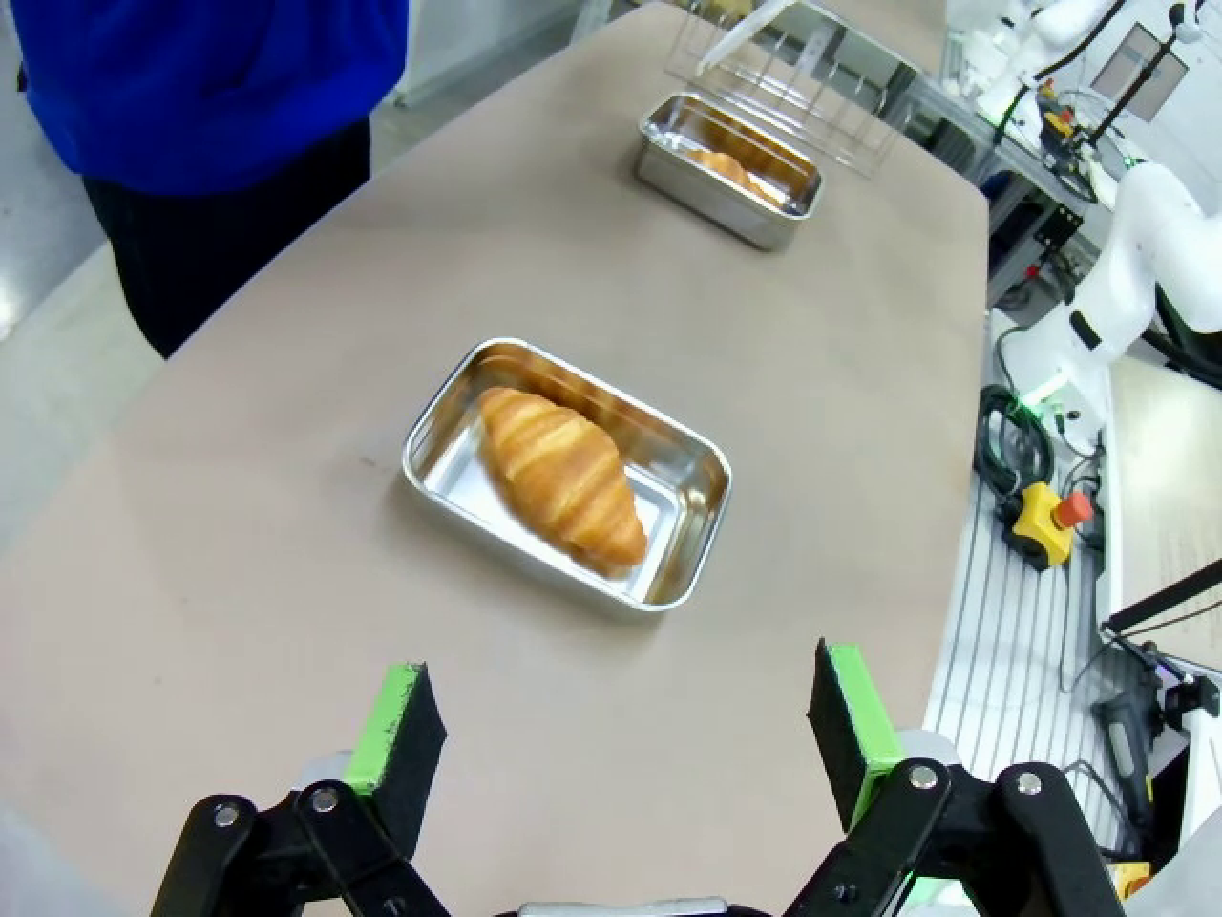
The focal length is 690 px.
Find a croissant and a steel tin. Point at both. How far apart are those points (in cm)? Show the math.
Croissant: at (558, 474), depth ≈ 41.5 cm
Steel tin: at (531, 543), depth ≈ 42.9 cm
Gap in the image plane ≈ 4.7 cm
Depth gap = 42.9 - 41.5 = 1.4 cm
Distance = sqrt(gap in the image plane^2 + depth gap^2) = sqrt(4.7^2 + 1.4^2) = 4.9 cm
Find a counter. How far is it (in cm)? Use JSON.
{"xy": [230, 554], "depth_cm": 36.9}
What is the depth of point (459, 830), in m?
0.337
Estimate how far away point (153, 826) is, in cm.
28.3
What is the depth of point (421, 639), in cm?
38.2
